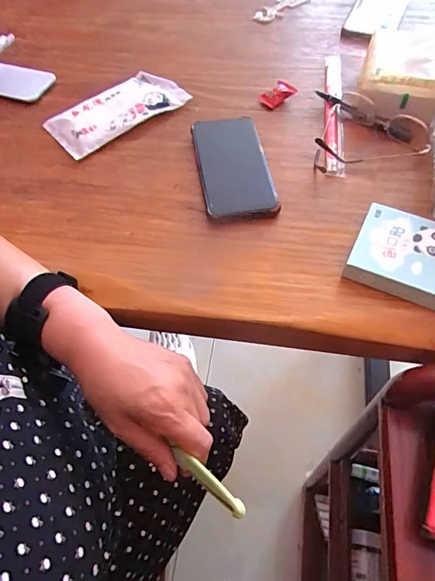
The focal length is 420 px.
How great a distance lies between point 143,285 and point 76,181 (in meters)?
0.169

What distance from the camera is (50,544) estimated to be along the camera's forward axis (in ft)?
0.859

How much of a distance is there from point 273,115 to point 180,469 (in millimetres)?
433

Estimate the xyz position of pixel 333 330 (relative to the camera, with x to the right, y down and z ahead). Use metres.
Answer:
(0.104, 0.036, 0.374)

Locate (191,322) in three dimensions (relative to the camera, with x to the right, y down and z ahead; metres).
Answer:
(-0.025, 0.030, 0.398)

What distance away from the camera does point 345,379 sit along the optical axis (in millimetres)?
1056

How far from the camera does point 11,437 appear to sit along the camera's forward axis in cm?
28.1

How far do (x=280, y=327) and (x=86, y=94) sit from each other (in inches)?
16.72

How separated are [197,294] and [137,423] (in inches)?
5.11

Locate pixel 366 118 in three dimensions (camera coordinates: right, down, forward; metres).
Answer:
(0.183, -0.211, 0.514)

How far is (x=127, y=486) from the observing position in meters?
0.447

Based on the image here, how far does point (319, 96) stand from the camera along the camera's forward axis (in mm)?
540

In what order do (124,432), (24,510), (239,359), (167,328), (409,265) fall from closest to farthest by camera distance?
(24,510), (124,432), (409,265), (167,328), (239,359)

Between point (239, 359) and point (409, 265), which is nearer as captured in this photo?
point (409, 265)

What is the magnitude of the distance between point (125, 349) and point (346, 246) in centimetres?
23.6

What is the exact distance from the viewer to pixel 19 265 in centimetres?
36.9

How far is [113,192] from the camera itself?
1.548ft

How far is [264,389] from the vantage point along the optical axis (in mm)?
1123

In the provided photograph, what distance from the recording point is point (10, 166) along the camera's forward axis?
19.84 inches

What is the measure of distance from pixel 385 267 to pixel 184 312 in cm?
18.6

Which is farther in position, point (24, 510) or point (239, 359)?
point (239, 359)

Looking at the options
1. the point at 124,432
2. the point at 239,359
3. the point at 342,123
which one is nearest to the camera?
the point at 124,432

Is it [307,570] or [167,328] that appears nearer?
[167,328]
